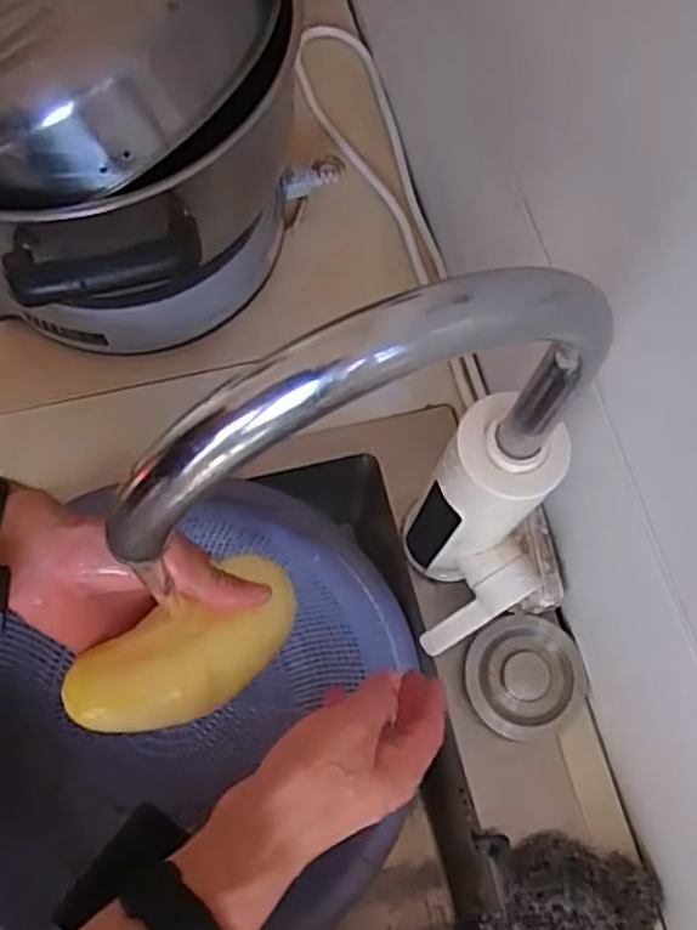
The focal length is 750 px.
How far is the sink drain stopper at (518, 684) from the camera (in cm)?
52.1
